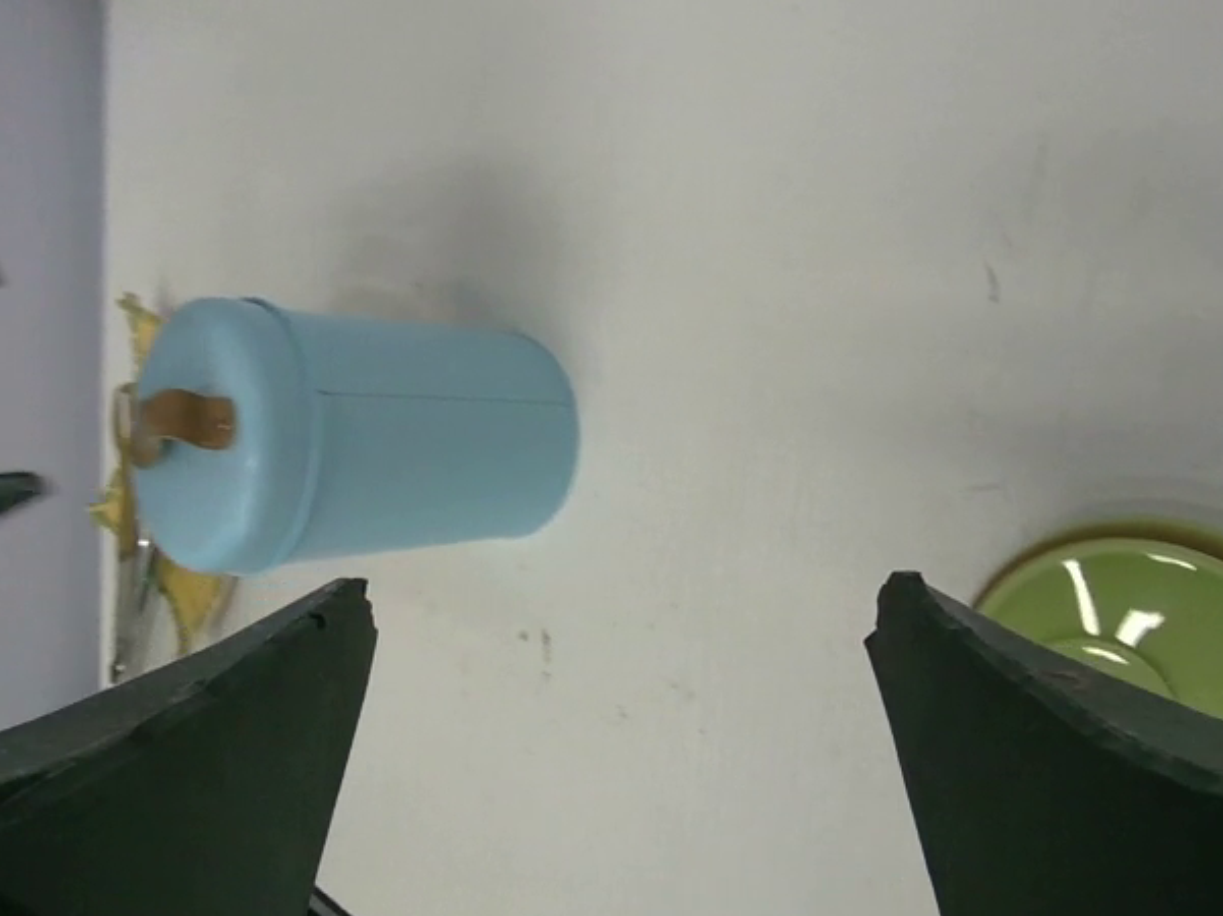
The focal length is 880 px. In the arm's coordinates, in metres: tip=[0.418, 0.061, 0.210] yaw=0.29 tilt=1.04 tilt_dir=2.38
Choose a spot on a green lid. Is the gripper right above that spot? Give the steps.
Green lid: pixel (1189, 646)
Going straight down, the gripper lands at: (993, 528)
Error right in the picture ≈ 0.060 m
Error up in the picture ≈ -0.031 m
Picture right, in the arm's axes = (cos(yaw), sin(yaw)) = (cos(0.29), sin(0.29)) = (0.958, 0.286)
Picture up, in the arm's axes = (-sin(yaw), cos(yaw)) = (-0.286, 0.958)
Move = error right · picture right + error up · picture up = 0.060 · (0.958, 0.286) + (-0.031) · (-0.286, 0.958) = (0.066, -0.013) m
New position = tip + move = (0.418, 0.061) + (0.066, -0.013) = (0.484, 0.048) m
Distance to move = √(0.066² + (-0.013)²) = 0.067 m
Lined up (within 0.02 m)? 0.067 ≥ 0.02, so no
